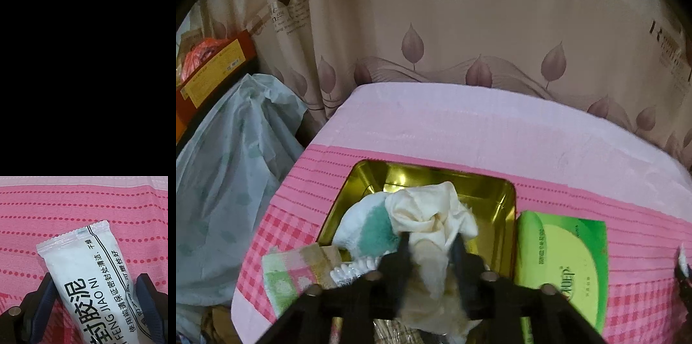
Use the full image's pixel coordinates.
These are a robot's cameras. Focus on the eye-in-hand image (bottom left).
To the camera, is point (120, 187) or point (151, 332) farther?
point (120, 187)

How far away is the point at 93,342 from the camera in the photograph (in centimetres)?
9.3

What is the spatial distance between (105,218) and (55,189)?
6.8cm

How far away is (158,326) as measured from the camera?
2.89 inches

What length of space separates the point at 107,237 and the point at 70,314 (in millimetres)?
56

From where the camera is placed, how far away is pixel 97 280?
4.10 inches

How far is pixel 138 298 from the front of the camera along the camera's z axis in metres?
0.103

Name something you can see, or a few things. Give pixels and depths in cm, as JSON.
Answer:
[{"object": "pink cloth-covered table", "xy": [69, 177], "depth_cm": 18.5}]

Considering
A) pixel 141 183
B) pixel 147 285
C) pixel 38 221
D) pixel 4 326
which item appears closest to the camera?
pixel 4 326

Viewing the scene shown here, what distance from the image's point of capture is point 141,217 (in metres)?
0.150

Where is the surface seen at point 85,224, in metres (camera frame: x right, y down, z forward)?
(0.001, -0.031, 0.149)

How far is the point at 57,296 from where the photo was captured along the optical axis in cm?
11.8

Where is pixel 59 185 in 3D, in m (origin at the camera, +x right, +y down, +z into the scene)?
(-0.029, -0.081, 0.179)

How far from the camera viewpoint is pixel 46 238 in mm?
144

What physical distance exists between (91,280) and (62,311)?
0.032m

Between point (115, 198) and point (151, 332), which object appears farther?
point (115, 198)

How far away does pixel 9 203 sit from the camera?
0.556 ft
